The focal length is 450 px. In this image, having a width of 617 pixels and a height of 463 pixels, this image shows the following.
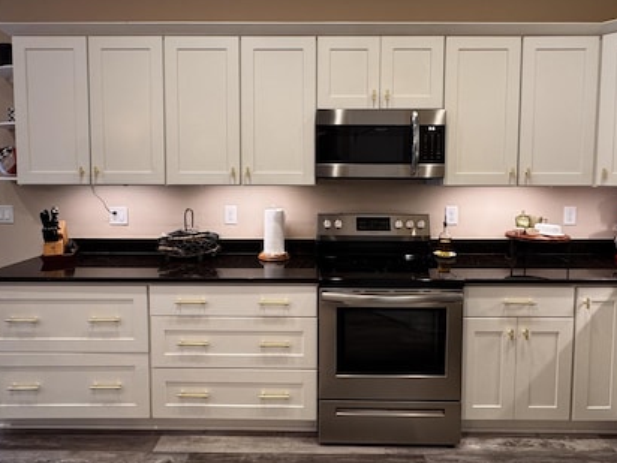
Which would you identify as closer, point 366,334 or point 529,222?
point 366,334

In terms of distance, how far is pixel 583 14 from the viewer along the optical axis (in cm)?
290

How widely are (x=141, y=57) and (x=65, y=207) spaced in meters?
1.21

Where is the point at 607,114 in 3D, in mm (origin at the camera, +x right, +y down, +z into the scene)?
(1792, -711, 2672)

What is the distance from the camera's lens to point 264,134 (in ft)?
8.98

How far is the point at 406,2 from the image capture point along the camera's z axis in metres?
2.89

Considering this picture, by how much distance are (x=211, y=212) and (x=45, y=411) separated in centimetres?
150

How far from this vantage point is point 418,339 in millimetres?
2504

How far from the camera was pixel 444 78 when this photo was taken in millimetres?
2683

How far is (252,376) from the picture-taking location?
258 centimetres

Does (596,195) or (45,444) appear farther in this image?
(596,195)

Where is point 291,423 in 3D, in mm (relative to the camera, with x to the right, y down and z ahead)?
(-101, 1082, 2657)

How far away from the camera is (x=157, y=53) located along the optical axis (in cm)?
266

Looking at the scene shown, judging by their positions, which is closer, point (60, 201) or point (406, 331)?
point (406, 331)

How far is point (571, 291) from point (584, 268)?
1.04 feet

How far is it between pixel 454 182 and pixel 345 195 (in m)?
0.72

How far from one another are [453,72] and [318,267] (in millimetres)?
1441

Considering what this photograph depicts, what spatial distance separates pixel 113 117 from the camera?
107 inches

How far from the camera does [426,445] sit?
2573mm

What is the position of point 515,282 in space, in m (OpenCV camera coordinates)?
(1.13, 0.27, 2.50)

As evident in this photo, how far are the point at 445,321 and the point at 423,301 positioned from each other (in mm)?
166
